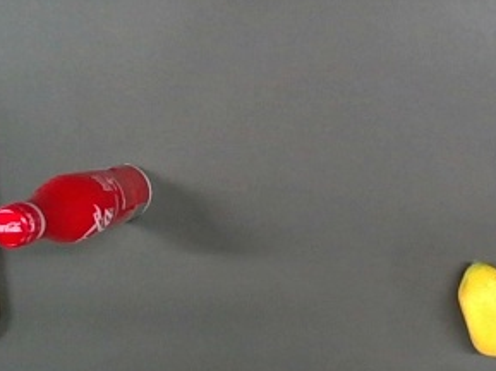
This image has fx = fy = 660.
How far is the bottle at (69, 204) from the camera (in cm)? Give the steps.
Real span ≈ 5.1 cm
Edge pixels: (62, 176), (78, 241)
Apparent span = √((78 - 62)² + (241 - 176)²) = 67 px
Distance = focal length · real span / apparent span = 660 · 5.1 / 67 = 50.2 cm
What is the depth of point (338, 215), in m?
0.605
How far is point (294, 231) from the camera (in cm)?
60.9
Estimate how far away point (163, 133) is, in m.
0.605
